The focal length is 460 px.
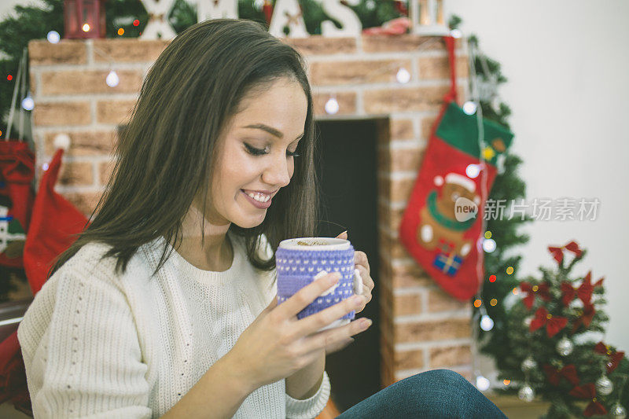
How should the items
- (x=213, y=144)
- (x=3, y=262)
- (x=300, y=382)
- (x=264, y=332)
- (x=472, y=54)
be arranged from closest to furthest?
(x=264, y=332) → (x=213, y=144) → (x=300, y=382) → (x=3, y=262) → (x=472, y=54)

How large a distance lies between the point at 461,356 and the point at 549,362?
0.28 metres

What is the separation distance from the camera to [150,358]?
0.71m

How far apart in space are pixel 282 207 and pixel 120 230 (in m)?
0.35

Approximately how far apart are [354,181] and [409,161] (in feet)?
0.95

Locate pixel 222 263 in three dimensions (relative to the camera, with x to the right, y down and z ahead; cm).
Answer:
(-18, 11, 93)

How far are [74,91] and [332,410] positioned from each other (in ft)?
4.67

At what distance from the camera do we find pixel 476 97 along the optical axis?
66.8 inches

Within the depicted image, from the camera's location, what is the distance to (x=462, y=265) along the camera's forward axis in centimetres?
158

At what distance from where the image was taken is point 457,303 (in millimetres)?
1651

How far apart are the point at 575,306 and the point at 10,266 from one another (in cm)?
181

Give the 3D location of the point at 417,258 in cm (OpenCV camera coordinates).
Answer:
(35, 17, 158)

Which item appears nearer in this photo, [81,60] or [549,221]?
[81,60]

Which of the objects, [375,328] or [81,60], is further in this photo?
[375,328]

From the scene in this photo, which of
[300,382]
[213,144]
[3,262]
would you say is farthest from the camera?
[3,262]

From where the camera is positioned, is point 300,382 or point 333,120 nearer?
point 300,382

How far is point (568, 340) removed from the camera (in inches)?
58.4

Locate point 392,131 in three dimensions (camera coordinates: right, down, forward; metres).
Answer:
(0.27, -0.27, 1.58)

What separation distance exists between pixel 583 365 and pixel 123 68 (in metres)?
1.75

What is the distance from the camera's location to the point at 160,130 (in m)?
0.73

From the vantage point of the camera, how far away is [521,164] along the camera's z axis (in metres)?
1.87

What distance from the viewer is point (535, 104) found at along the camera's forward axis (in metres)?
1.89

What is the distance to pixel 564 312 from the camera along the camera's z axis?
1494mm
